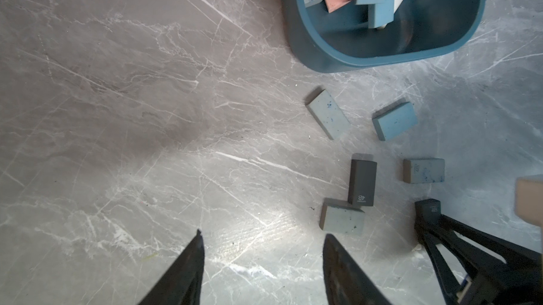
end effector to the box @ 372,61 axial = 9.2 cm
the box @ 372,61 lateral position vs fingertips = right by 7.9 cm
